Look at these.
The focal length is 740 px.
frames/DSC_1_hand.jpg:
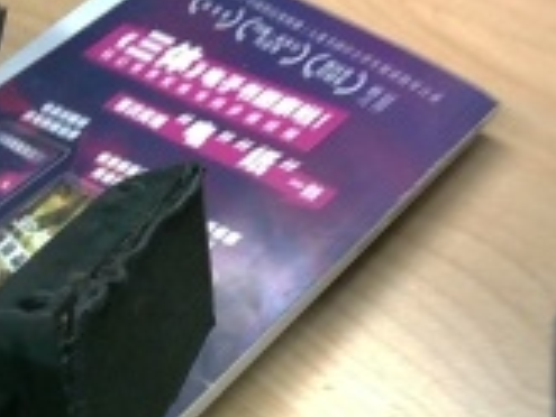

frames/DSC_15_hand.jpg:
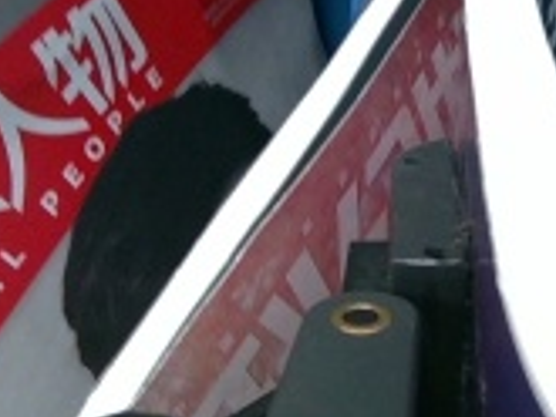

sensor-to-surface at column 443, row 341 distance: 81 mm
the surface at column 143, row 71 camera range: 223 mm
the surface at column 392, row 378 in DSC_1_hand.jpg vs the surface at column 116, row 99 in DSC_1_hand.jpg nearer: the surface at column 392, row 378 in DSC_1_hand.jpg
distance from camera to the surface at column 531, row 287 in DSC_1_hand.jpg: 246 mm
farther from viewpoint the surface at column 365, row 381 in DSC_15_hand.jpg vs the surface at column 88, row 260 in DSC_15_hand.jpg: the surface at column 88, row 260 in DSC_15_hand.jpg
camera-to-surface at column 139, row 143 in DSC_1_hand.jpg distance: 298 mm
